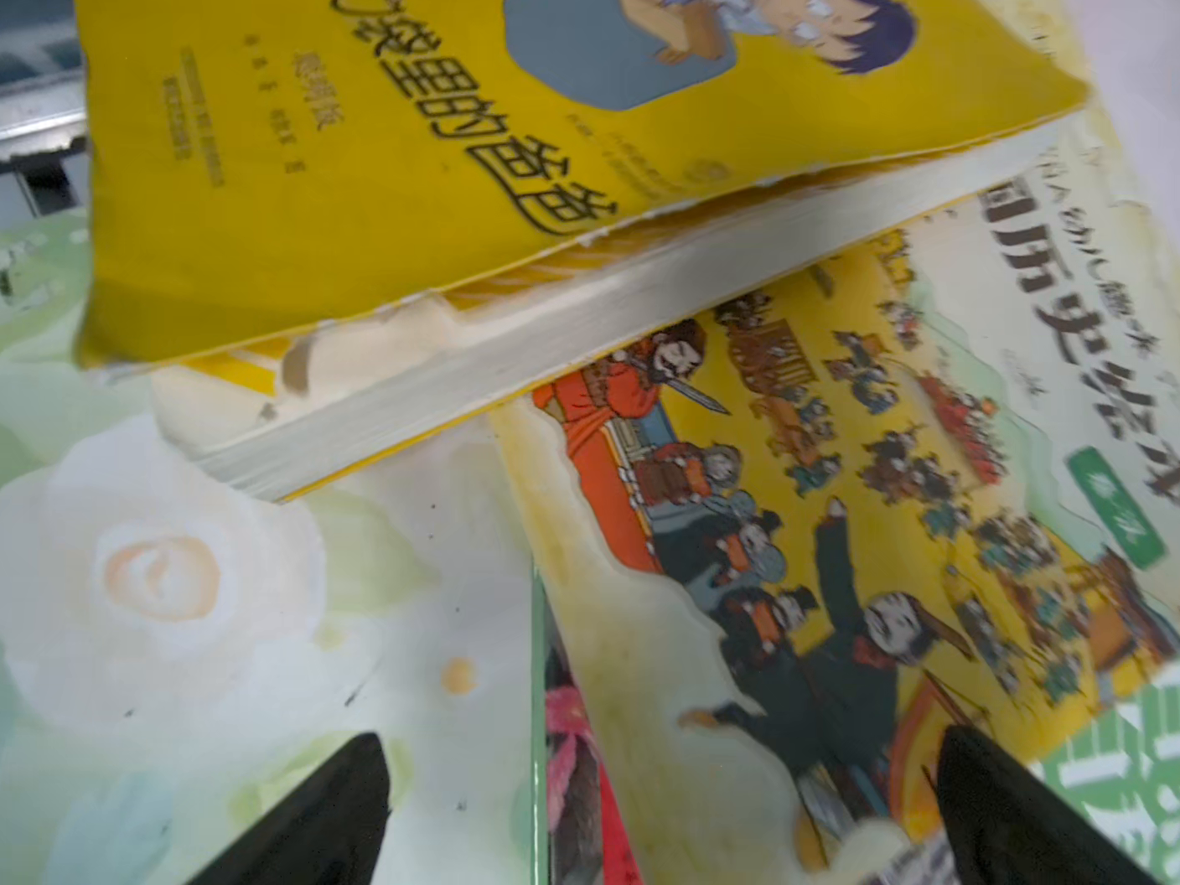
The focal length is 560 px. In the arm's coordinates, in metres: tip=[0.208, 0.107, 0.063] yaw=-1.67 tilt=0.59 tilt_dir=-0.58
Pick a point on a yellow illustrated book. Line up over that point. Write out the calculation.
Yellow illustrated book: pixel (411, 80)
Where the gripper would land: (642, 732)
Gap right in the picture ≈ -0.043 m
Gap up in the picture ≈ 0.119 m
Picture right, in the arm's axes = (cos(yaw), sin(yaw)) = (cos(-1.67), sin(-1.67)) = (-0.099, -0.995)
Picture up, in the arm's axes = (-sin(yaw), cos(yaw)) = (0.995, -0.099)
Move = gap right · picture right + gap up · picture up = -0.043 · (-0.099, -0.995) + 0.119 · (0.995, -0.099) = (0.123, 0.031) m
Goal = tip + move = (0.208, 0.107) + (0.123, 0.031) = (0.331, 0.138) m
Distance to move = √(0.123² + 0.031²) = 0.127 m
Lined up before moving (within 0.02 m)? 0.127 ≥ 0.02, so no
